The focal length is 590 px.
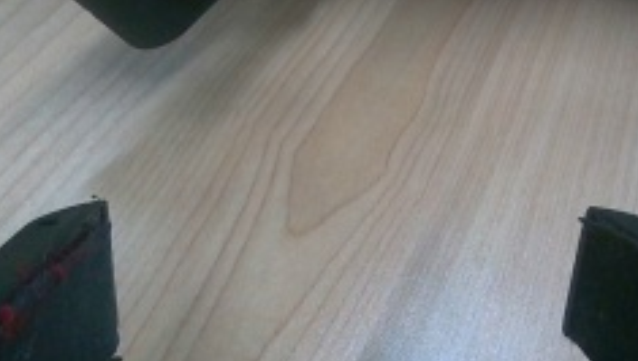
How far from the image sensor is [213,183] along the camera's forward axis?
5.56 inches

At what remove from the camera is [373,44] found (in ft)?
0.61

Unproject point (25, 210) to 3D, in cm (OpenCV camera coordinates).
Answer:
(-6.4, 0.7, 12.5)

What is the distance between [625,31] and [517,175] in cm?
9.5

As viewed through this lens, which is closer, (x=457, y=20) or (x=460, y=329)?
(x=460, y=329)

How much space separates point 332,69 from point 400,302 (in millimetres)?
73

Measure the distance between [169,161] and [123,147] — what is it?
12 millimetres

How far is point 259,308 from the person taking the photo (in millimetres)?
126

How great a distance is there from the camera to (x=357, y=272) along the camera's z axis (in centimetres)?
13.7

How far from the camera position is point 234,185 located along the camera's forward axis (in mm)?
142

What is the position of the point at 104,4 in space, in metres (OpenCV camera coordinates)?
(-0.043, -0.035, 0.117)

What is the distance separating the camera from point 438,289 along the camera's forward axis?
0.14m

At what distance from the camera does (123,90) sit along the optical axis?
151 mm

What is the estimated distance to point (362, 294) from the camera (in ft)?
0.44

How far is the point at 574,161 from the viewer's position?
0.18 m

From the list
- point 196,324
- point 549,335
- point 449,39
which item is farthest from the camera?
point 449,39

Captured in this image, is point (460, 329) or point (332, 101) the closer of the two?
point (460, 329)

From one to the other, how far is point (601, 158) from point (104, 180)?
0.14 meters

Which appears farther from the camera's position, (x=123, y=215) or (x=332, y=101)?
(x=332, y=101)

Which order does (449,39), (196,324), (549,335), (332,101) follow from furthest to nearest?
(449,39)
(332,101)
(549,335)
(196,324)

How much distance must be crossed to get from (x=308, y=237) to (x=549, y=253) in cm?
6.4

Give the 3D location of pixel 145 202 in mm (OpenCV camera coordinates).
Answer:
(-40, 5, 133)

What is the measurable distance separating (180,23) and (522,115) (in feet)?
0.35
